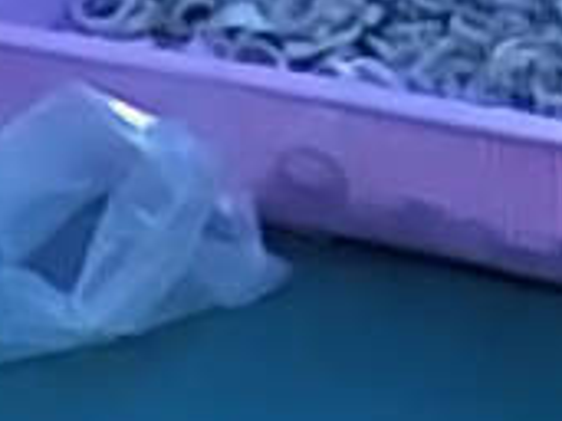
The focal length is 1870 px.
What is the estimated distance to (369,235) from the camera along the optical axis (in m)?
0.666

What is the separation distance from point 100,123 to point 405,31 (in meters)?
0.143

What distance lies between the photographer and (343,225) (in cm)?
67.1

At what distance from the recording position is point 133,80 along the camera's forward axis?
607mm

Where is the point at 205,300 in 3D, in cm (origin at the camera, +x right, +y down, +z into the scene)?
(-2.5, 3.0, 62.4)

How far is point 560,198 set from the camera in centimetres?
57.2

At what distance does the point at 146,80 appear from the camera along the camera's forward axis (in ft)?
1.993

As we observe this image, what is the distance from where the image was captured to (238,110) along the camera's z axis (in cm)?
61.7

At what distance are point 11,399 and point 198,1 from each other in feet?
0.675

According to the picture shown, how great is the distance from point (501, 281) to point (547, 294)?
1.6 cm

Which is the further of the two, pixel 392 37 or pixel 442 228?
pixel 392 37

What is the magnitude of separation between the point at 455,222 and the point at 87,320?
12.5cm

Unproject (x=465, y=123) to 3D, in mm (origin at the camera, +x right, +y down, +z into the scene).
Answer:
(56, -27, 574)

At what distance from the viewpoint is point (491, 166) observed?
57.9cm

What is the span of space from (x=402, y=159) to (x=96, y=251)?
0.103 metres

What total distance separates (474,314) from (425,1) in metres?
0.133

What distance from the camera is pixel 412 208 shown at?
0.635m

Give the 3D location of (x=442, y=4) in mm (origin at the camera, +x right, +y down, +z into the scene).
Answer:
(60, -76, 698)

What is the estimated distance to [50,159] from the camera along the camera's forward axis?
625 millimetres
